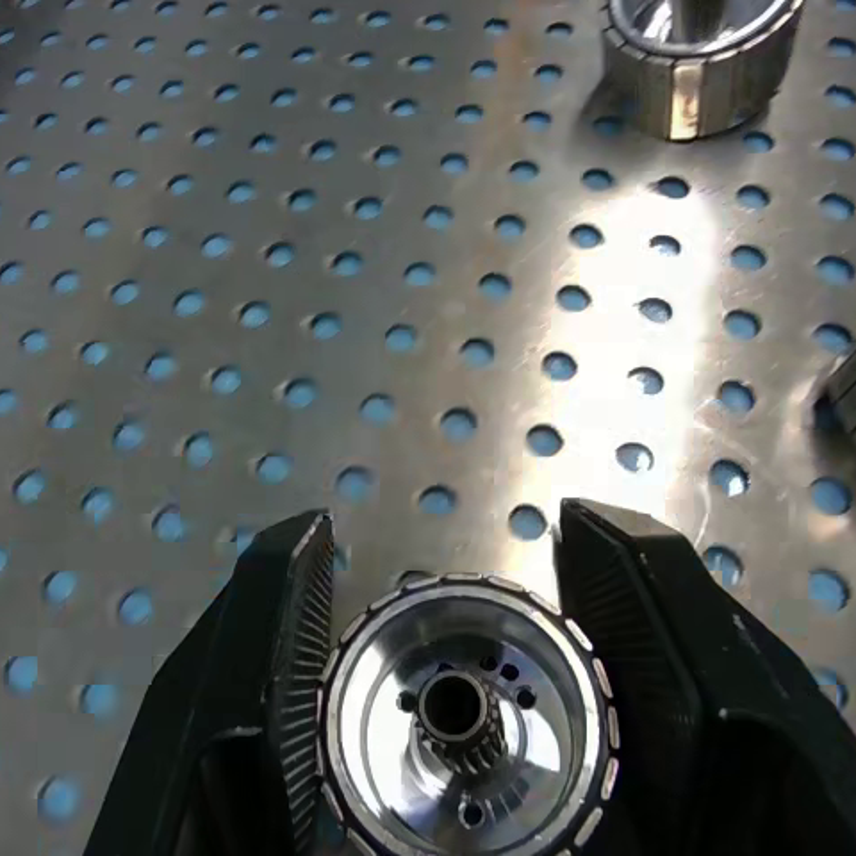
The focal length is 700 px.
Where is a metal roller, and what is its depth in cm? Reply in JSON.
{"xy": [698, 66], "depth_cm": 13.5}
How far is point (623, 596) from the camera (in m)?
0.086
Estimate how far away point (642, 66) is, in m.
0.140
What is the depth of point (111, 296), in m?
0.156
